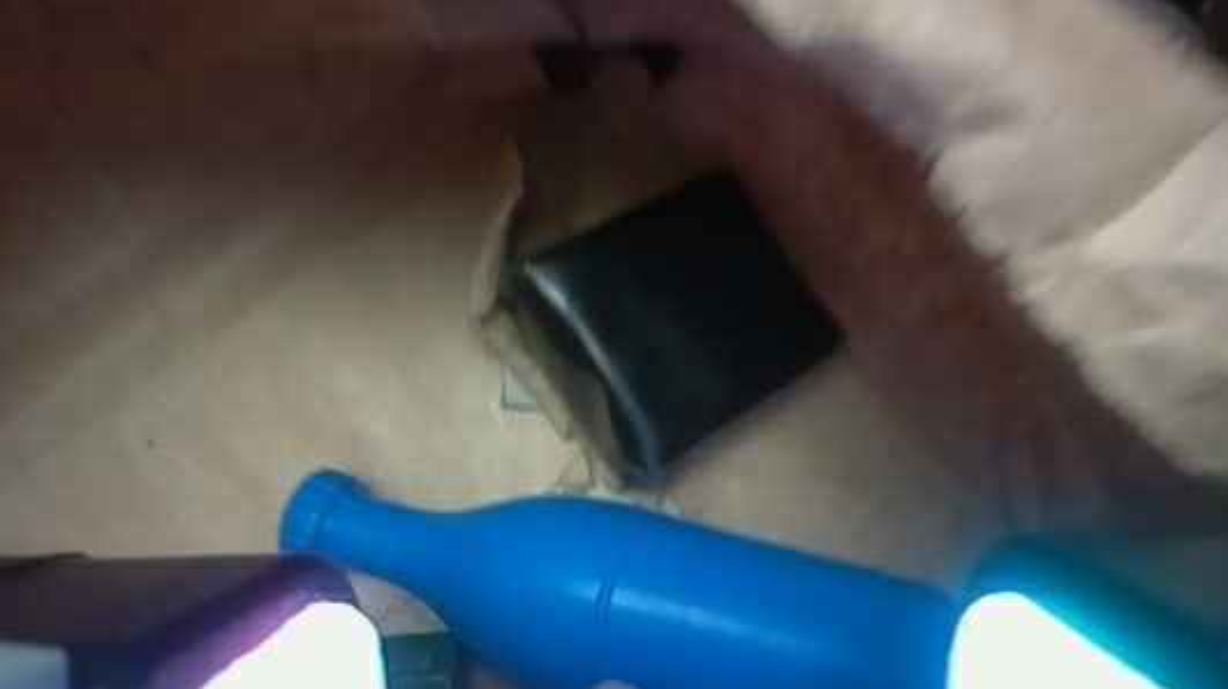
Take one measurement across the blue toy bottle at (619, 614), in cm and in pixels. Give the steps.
Physical size ≈ 2.6 cm
Opposite edges: (602, 681), (647, 511)
Apparent size = √((647 - 602)² + (681 - 511)²) = 176 px
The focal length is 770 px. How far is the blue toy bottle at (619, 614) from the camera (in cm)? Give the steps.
Distance = focal length · physical size / apparent size = 770 · 2.6 / 176 = 11.4 cm
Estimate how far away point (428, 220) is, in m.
0.149
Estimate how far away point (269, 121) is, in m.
0.141
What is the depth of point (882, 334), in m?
0.149
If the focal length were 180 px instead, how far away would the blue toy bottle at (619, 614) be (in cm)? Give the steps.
Distance = focal length · physical size / apparent size = 180 · 2.6 / 176 = 2.7 cm
